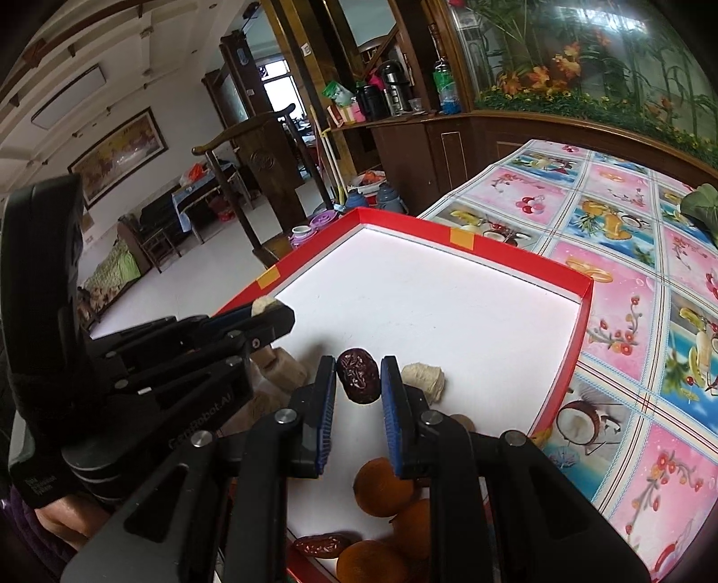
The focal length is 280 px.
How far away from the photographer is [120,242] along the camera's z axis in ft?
9.152

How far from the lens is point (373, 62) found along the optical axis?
1.441 m

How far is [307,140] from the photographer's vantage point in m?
3.325

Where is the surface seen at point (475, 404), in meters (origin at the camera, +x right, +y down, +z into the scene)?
(0.072, 0.066, 0.146)

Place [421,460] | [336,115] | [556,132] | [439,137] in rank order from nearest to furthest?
[421,460] < [556,132] < [439,137] < [336,115]

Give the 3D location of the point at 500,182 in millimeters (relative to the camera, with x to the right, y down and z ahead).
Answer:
(213, -167, 343)

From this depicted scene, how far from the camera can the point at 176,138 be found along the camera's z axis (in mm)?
3395

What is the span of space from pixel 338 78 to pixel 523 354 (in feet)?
7.084

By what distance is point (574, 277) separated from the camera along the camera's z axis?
0.161 meters

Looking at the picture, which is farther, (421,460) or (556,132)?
(556,132)

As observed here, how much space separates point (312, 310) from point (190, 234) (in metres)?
4.152

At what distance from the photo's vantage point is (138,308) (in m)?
2.469

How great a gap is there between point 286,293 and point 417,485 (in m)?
0.215

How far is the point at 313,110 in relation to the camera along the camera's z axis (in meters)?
1.726

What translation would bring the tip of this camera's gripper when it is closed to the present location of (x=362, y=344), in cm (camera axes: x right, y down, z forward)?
(0.4, -0.1, 7.5)

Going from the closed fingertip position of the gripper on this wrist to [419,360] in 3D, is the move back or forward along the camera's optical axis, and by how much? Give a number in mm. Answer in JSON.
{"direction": "forward", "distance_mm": 51}

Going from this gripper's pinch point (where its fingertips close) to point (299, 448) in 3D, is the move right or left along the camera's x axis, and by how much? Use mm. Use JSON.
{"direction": "left", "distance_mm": 17}

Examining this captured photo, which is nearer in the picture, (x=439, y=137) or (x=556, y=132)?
(x=556, y=132)

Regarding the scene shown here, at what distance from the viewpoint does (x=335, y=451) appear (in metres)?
0.149

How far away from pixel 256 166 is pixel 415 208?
3.435 feet

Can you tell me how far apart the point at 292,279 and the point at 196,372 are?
0.198m

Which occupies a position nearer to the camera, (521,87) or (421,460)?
(421,460)

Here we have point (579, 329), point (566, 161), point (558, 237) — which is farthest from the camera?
point (566, 161)

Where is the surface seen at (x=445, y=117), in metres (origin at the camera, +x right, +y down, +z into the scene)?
(0.448, -0.887, 1.115)

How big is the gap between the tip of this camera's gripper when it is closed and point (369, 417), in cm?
5.1

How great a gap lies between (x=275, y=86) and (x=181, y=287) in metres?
3.652

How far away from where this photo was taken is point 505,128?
3.238ft
